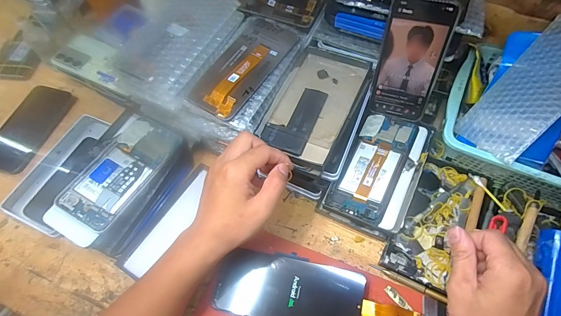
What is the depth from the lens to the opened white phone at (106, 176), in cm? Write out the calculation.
Opposite edges: (157, 124), (72, 243)
Real size across the view: about 19.1 cm
Size in the image = sqrt((157 - 72)^2 + (243 - 124)^2) = 146 px
Focal length: about 320 px
Depth = focal length * real size / size in the image = 320 * 19.1 / 146 = 41.9 cm
